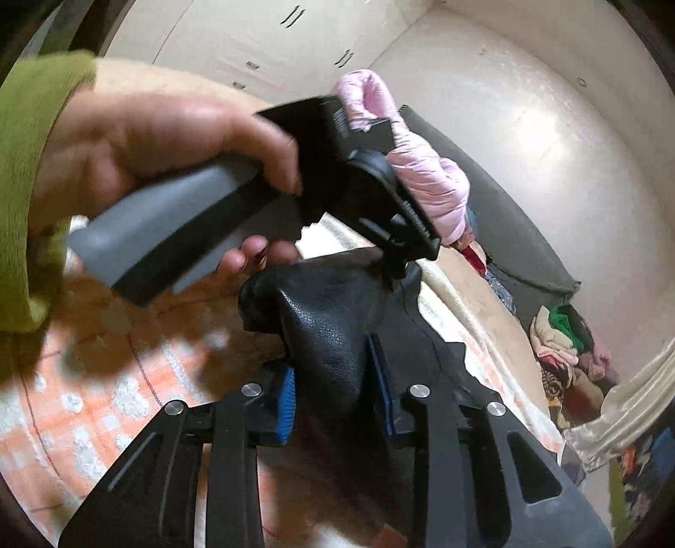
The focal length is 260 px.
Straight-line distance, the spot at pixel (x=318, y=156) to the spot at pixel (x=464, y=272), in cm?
116.0 cm.
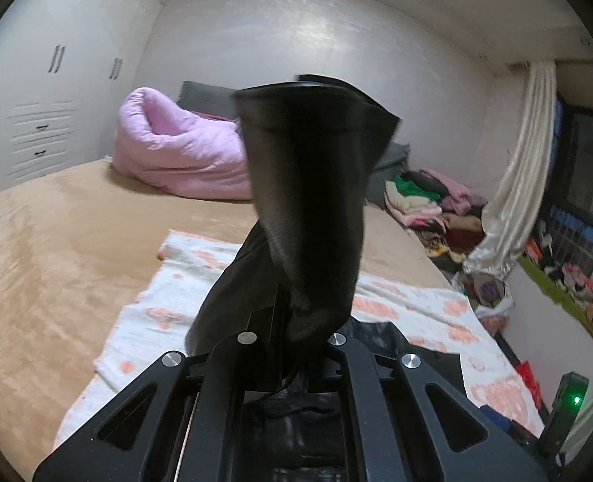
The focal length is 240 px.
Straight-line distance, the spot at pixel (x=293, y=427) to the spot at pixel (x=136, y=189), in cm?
92.6 cm.
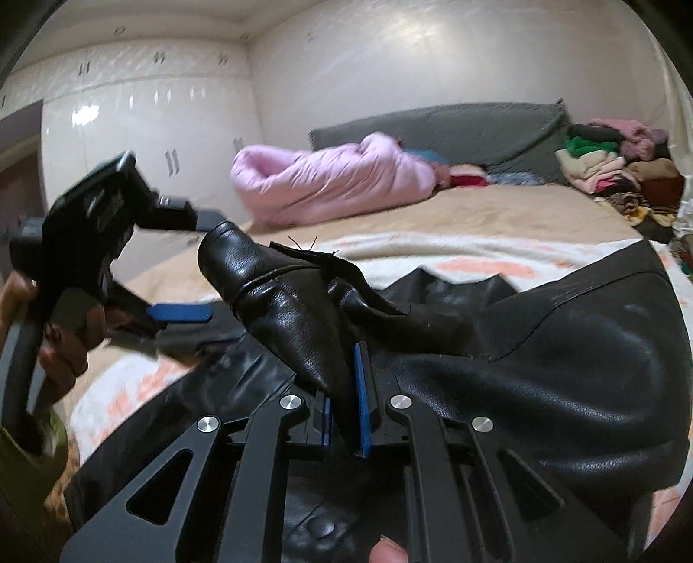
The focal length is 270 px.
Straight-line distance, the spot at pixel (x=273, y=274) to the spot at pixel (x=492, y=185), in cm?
164.1 cm.
